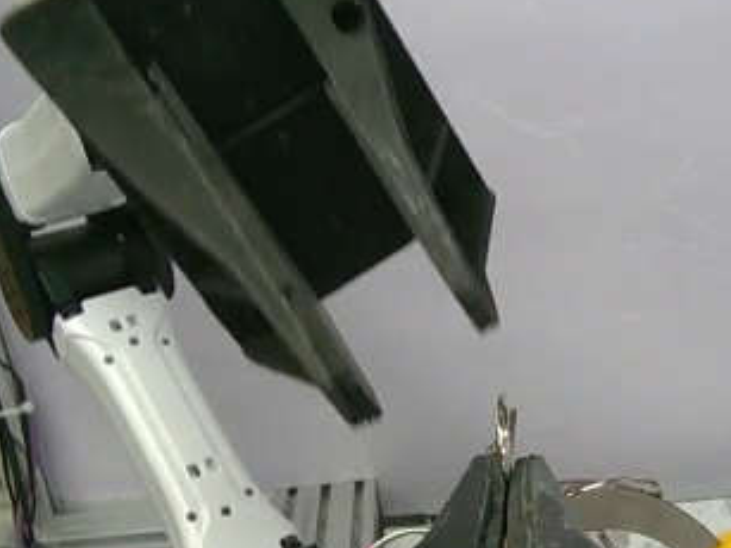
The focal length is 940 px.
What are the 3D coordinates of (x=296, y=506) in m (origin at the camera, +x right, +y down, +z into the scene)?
(-0.059, 0.205, 0.824)

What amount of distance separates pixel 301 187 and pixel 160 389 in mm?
326

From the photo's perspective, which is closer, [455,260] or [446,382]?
[455,260]

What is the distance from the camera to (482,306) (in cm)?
19.4

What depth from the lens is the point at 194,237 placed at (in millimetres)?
215

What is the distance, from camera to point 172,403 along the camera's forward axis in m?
0.550

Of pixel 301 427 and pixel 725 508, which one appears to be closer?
pixel 725 508

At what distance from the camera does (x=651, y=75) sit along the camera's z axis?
28.10 inches

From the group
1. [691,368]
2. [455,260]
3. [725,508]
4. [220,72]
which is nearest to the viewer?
[455,260]

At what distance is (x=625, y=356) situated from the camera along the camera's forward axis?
79.9cm

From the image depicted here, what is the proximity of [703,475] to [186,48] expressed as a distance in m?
0.739

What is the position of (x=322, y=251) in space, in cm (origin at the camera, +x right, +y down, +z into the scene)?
(-1.1, -0.6, 26.2)

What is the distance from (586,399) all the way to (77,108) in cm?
66.1

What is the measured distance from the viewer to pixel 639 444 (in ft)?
2.720

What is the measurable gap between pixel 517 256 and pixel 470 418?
0.517 ft

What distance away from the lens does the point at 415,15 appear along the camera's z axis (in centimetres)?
71.0

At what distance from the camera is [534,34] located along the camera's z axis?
0.709 m

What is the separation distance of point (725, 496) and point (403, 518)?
11.84 inches

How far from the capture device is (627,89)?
719 mm

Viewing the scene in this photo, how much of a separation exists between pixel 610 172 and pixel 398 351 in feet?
0.766

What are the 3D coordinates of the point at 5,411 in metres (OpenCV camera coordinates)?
(-0.290, 0.114, 0.808)

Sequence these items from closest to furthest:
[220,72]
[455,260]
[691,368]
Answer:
[455,260] → [220,72] → [691,368]

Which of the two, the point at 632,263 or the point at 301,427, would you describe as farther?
the point at 301,427
